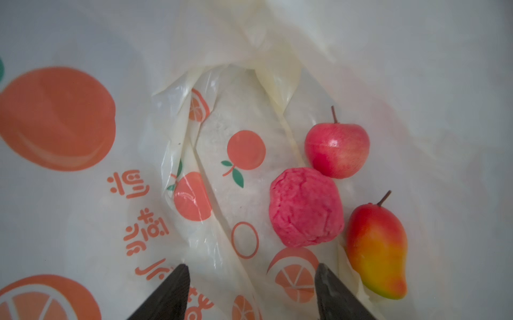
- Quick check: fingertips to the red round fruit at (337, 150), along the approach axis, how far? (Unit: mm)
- Around 119 mm forward.
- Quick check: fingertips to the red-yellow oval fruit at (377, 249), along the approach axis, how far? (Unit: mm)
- Around 68 mm forward.
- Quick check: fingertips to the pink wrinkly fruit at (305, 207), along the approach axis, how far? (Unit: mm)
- Around 55 mm forward.
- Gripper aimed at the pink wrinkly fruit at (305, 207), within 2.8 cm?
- No
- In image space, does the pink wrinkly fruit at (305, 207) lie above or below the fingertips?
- In the image, the pink wrinkly fruit at (305, 207) is above the fingertips.
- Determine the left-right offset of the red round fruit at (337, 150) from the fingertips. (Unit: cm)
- Maybe 9.3 cm to the right.
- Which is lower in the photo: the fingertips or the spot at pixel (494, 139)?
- The fingertips are lower in the photo.
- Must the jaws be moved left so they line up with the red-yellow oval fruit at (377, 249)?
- No
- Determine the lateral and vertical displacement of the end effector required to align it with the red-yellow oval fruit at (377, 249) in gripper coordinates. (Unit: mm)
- Shift 129 mm to the right and 63 mm down.
